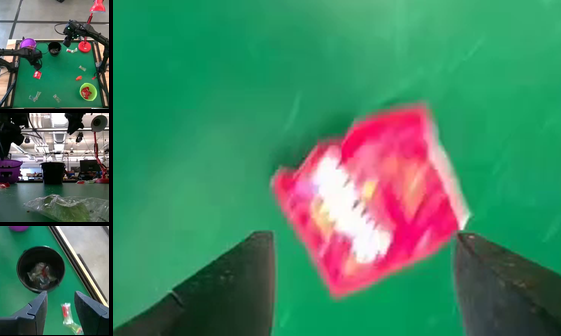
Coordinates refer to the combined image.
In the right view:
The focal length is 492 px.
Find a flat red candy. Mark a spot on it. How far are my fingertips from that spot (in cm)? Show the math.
Where the fingertips would meet: at (367, 254), depth ≈ 11.0 cm
Flat red candy: at (372, 199), depth ≈ 21.7 cm
Ahead = object depth - fingertip depth = 21.7 - 11.0 = 10.7 cm
Right of the fingertips ≈ 1.2 cm
Down from the fingertips ≈ -0.5 cm
Total distance = sqrt(ahead^2 + right^2 + down^2) = sqrt(10.7^2 + 1.2^2 + (-0.5)^2) = 10.8 cm
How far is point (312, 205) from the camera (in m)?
0.213
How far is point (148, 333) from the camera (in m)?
0.062
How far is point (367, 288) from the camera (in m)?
0.244
